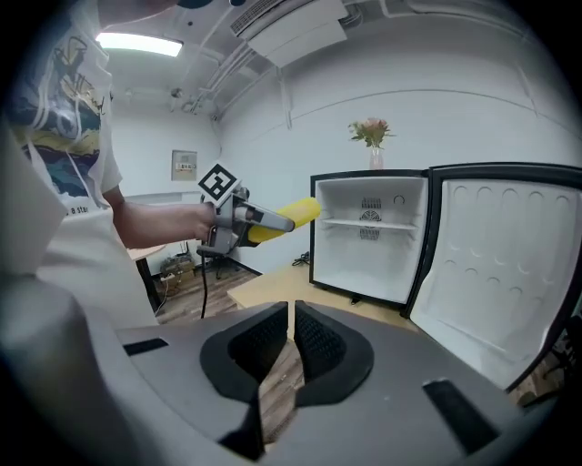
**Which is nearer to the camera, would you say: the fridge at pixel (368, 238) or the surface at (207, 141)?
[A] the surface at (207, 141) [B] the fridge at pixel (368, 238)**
B

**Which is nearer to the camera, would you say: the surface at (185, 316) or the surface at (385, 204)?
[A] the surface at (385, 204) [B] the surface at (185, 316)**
A

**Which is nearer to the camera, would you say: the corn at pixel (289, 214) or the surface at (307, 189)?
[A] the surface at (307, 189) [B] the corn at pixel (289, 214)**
B

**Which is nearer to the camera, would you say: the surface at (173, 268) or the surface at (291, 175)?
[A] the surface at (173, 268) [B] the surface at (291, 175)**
B

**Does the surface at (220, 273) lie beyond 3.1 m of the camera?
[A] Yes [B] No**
B

